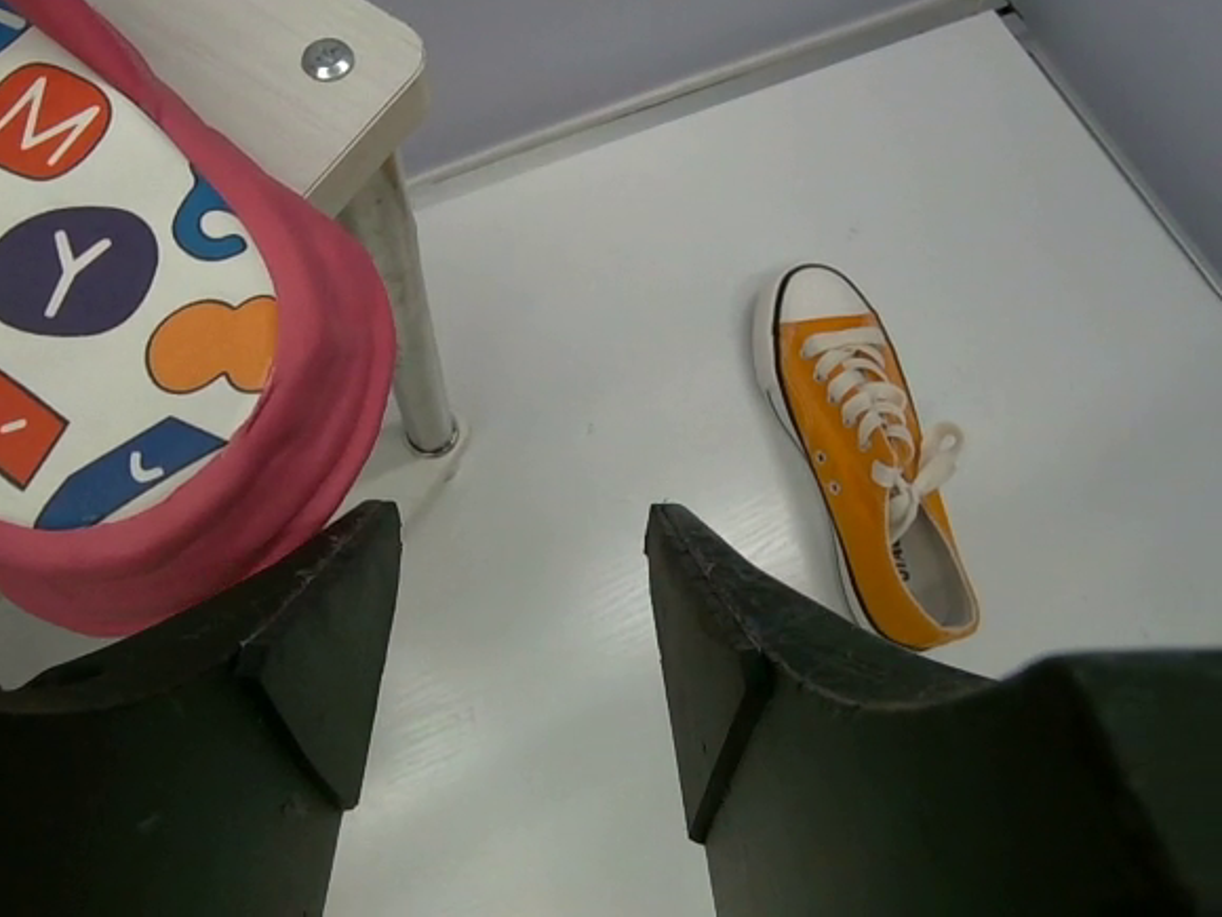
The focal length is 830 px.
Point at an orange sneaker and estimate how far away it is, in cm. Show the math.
Location: (826, 363)
Endpoints: (802, 265), (955, 640)
Span in pixels = sqrt((955 - 802)^2 + (640 - 265)^2) = 405 px
Physical span ≈ 23.9 cm
Depth = focal length * physical span / span in pixels = 830 * 23.9 / 405 = 49.0 cm
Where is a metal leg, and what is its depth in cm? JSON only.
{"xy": [376, 211], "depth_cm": 22.8}
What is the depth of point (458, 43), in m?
0.499
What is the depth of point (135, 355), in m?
0.119
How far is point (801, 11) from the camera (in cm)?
61.8
